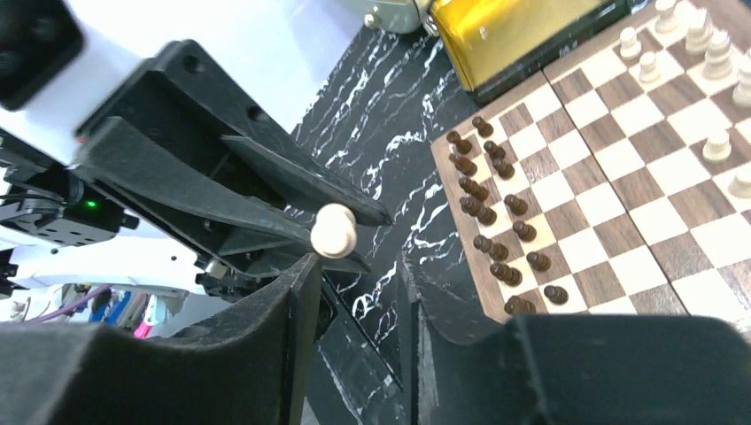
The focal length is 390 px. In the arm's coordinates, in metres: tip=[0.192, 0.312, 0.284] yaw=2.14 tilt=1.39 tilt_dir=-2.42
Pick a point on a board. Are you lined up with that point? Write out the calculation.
Board: pixel (606, 270)
Where the gripper would land if lowered straight down: (355, 261)
Error right in the image ≈ 0.053 m
Error up in the image ≈ 0.043 m (measured parallel to the ground, though from here the point appears below the landing spot)
Image right, in the arm's axes = (cos(yaw), sin(yaw)) = (cos(2.14), sin(2.14)) = (-0.539, 0.842)
Image up, in the arm's axes = (-sin(yaw), cos(yaw)) = (-0.842, -0.539)
Move = error right * image right + error up * image up = 0.053 * (-0.539, 0.842) + 0.043 * (-0.842, -0.539) = (-0.065, 0.021) m
New position = tip + move = (0.192, 0.312) + (-0.065, 0.021) = (0.127, 0.333) m
Distance to move = sqrt((-0.065)^2 + 0.021^2) = 0.068 m
Lined up (within 0.02 m)? 0.068 >= 0.02, so no
